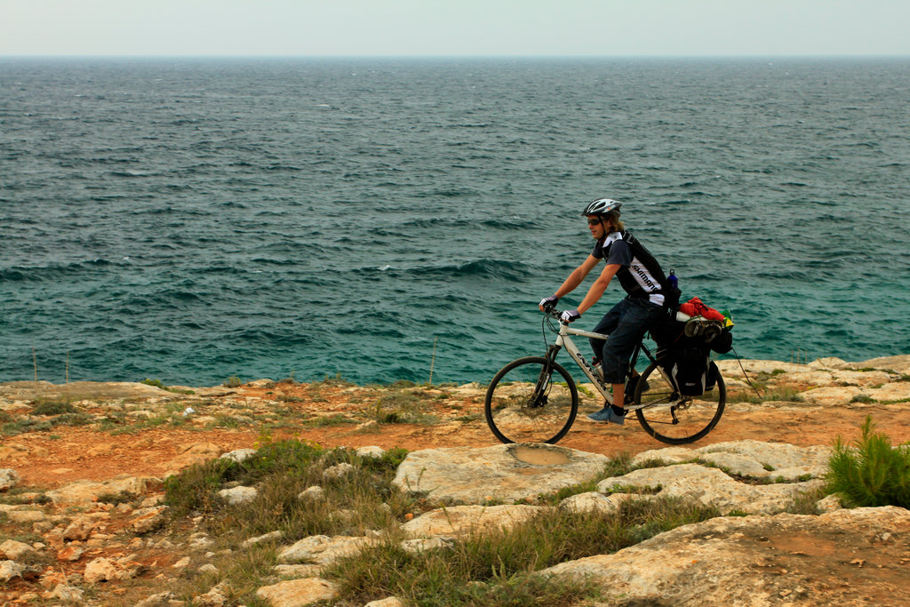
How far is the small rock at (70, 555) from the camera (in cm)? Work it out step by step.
Opposite edges: (57, 554), (83, 554)
Physical span ≈ 20.0 cm
Span in pixels = 83 - 57 = 26 px
Focal length ≈ 760 px
Depth = focal length · physical span / span in pixels = 760 · 20.0 / 26 = 584.6 cm
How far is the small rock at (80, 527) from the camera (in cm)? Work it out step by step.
Opposite edges: (63, 529), (93, 529)
Physical span ≈ 23.5 cm
Span in pixels = 93 - 63 = 30 px
Depth = focal length · physical span / span in pixels = 760 · 23.5 / 30 = 595.3 cm
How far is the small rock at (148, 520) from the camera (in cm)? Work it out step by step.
Opposite edges: (130, 525), (165, 515)
Physical span ≈ 29.9 cm
Span in pixels = √((165 - 130)² + (525 - 515)²) = 36 px
Depth = focal length · physical span / span in pixels = 760 · 29.9 / 36 = 631.2 cm
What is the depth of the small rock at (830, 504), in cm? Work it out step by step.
Opposite edges: (815, 507), (842, 500)
Physical span ≈ 19.8 cm
Span in pixels = √((842 - 815)² + (507 - 500)²) = 28 px
Depth = focal length · physical span / span in pixels = 760 · 19.8 / 28 = 537.4 cm
